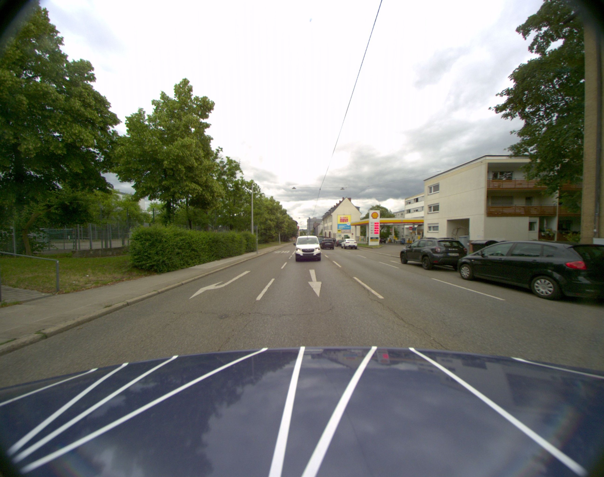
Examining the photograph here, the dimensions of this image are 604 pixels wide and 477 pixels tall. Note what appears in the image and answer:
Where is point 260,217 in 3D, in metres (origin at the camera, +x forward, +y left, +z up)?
(41.26, 8.24, 4.56)

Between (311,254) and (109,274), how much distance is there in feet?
35.1

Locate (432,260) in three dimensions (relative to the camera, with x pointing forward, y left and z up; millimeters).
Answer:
(10366, -6302, -959)

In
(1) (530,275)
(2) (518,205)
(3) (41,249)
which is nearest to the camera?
(1) (530,275)

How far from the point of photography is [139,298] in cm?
605

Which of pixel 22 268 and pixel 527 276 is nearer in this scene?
pixel 527 276

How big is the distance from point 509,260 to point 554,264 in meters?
1.05

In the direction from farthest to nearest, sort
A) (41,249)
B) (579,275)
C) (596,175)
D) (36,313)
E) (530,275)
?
(41,249) → (596,175) → (530,275) → (579,275) → (36,313)

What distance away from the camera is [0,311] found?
4.69 meters

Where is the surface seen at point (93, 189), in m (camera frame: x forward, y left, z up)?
(13.60, 13.43, 3.28)

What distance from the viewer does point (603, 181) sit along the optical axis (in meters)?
7.35

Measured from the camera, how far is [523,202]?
75.2 ft

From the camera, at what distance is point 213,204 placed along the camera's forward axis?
1647 centimetres

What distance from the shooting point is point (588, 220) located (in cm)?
774

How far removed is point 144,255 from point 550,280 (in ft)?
43.9

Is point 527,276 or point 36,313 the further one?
point 527,276

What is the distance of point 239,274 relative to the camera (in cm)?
1063

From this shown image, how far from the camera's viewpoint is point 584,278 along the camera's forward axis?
4.93m

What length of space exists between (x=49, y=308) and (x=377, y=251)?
1057 inches

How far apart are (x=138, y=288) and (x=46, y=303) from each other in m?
2.04

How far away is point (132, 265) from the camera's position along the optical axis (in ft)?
28.7

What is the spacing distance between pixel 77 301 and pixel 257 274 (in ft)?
19.5

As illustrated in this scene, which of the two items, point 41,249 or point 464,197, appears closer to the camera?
point 41,249
